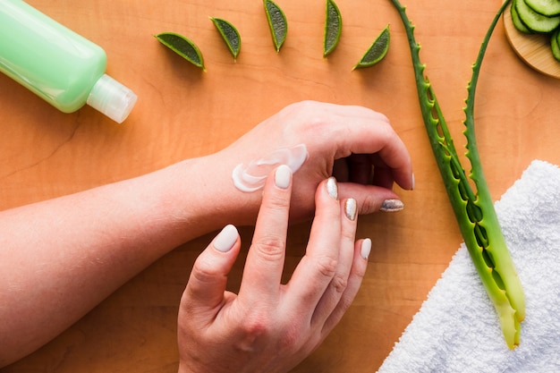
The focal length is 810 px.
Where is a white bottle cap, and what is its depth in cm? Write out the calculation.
Location: (112, 98)
Edge pixels: (93, 86), (130, 111)
Apparent size = sqrt((130 - 93)^2 + (111 - 86)^2) = 45 px
Physical size: about 2.8 cm
Depth = focal length * physical size / apparent size = 810 * 2.8 / 45 = 50.4 cm
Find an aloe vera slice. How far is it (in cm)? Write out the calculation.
Location: (182, 47)
Edge pixels: (161, 33), (205, 69)
Apparent size = sqrt((205 - 161)^2 + (69 - 33)^2) = 57 px
Physical size: about 3.7 cm
Depth = focal length * physical size / apparent size = 810 * 3.7 / 57 = 52.6 cm
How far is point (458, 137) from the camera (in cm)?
53.3
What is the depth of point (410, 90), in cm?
53.1
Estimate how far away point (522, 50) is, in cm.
52.6
